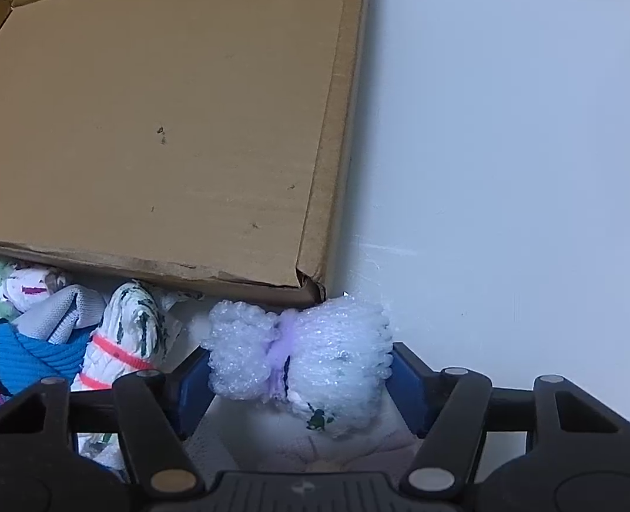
- the point at column 338, row 123 depth (from camera): 14.8 centimetres
- more remote of the shallow brown cardboard tray near column 140, row 99 and the point at column 499, row 318: the shallow brown cardboard tray near column 140, row 99
- depth order the point at column 68, row 253 vs the point at column 47, row 35 - farther: the point at column 47, row 35
